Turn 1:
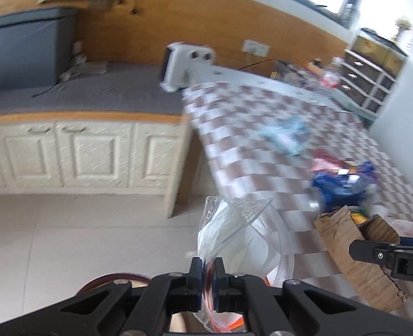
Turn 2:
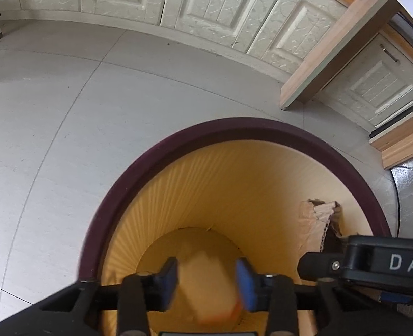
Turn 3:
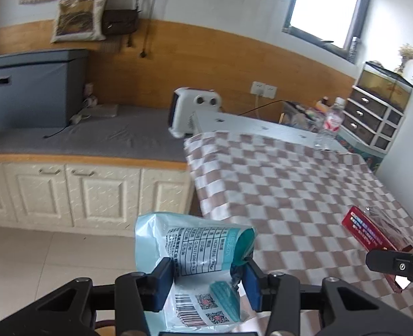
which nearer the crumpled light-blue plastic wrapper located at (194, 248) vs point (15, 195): crumpled light-blue plastic wrapper located at (194, 248)
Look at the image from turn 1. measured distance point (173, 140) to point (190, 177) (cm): 19.8
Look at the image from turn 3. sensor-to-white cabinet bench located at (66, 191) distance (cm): 103.7
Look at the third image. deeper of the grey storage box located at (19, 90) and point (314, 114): point (314, 114)
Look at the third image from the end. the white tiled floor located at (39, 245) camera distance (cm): 91.1
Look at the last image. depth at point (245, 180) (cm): 55.9
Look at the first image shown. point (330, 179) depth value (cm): 37.7
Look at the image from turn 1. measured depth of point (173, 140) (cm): 111.9
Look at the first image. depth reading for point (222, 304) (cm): 9.4
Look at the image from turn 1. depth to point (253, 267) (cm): 14.9
